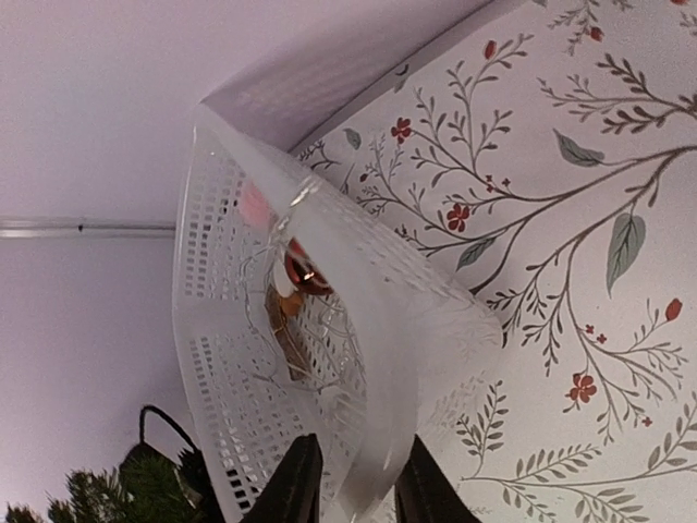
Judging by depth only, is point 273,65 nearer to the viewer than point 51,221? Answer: Yes.
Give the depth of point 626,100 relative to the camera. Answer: Approximately 111 millimeters.
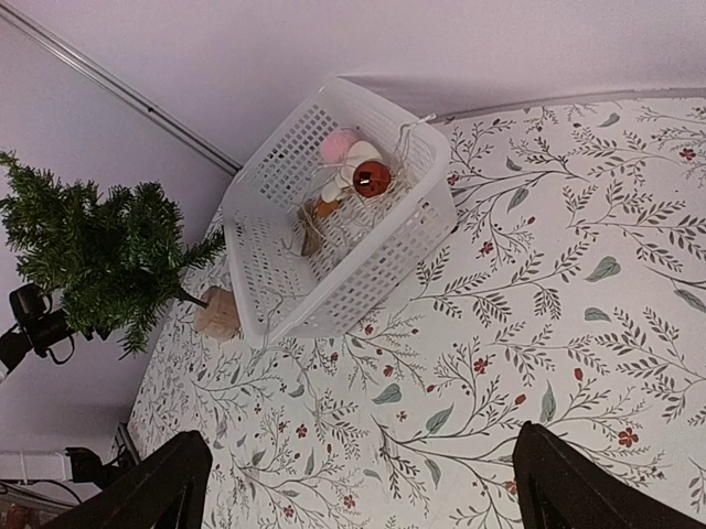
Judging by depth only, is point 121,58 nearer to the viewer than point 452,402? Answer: No.
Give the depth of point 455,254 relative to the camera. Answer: Approximately 369 millimeters.
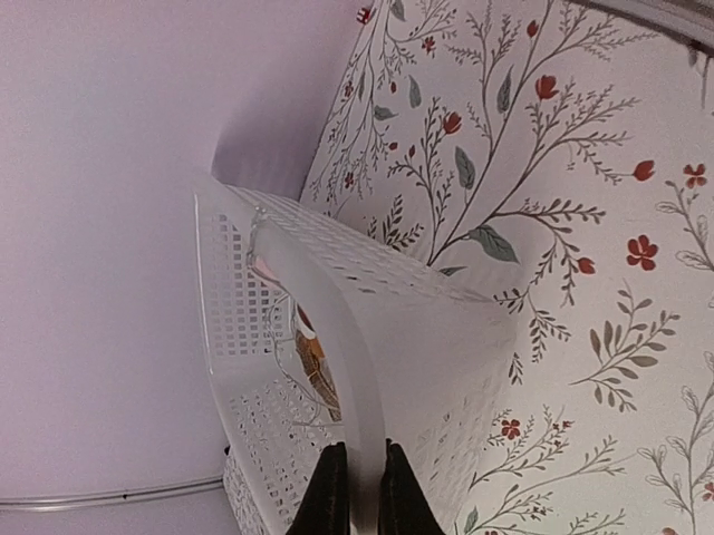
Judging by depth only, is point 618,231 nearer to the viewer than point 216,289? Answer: Yes.
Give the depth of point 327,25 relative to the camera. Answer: Approximately 339 millimeters.
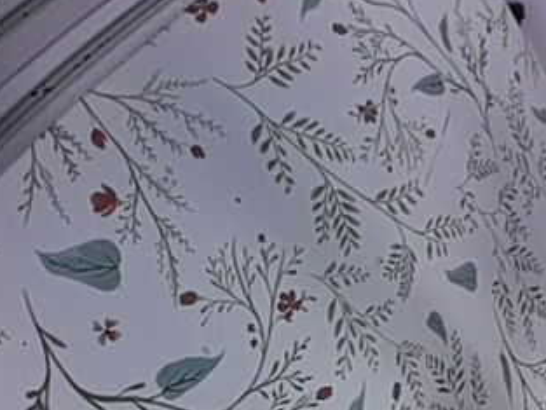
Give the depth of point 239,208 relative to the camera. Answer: Approximately 262 millimeters.
